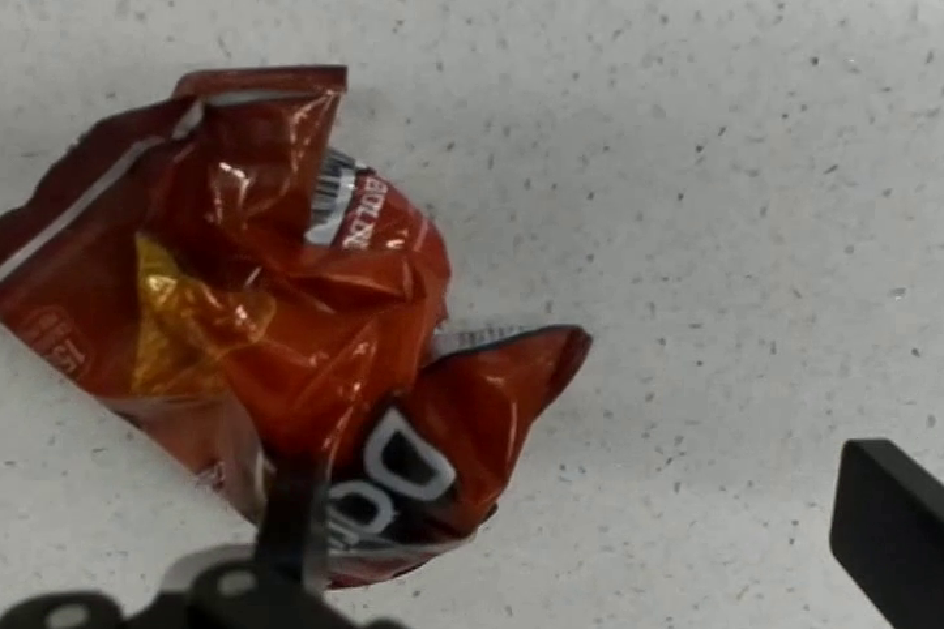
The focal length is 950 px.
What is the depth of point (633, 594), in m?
0.297
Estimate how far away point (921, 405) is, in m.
0.259
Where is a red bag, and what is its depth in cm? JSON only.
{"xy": [303, 308], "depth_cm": 20.8}
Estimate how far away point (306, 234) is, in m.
0.211
